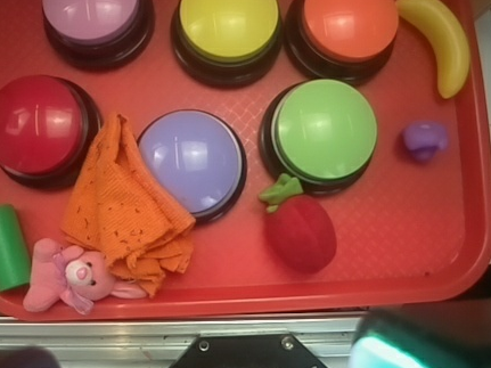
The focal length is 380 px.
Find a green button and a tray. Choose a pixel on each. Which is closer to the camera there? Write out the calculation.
Green button: at (325, 131), depth ≈ 25.7 cm
Tray: at (460, 202), depth ≈ 29.3 cm
Compare the depths: 25.7 < 29.3
Closer to the camera: green button
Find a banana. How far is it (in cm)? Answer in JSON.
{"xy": [443, 35], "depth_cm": 27.3}
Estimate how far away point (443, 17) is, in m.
0.269
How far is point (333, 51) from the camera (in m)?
0.262
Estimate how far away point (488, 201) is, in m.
0.278
